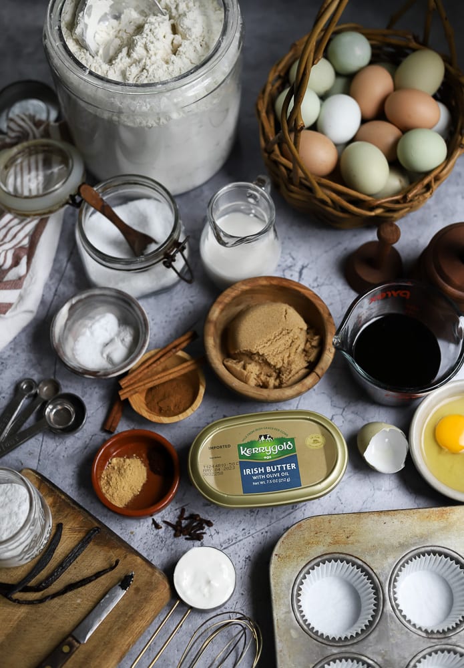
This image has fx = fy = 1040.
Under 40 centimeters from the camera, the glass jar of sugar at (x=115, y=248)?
No

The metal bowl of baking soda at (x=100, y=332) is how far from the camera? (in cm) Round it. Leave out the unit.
98

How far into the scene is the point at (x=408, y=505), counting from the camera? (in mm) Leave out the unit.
951

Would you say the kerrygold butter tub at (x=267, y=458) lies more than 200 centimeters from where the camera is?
No

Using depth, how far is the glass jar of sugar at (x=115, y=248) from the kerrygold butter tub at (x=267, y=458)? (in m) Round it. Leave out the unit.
0.25

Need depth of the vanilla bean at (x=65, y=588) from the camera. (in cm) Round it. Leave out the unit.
90

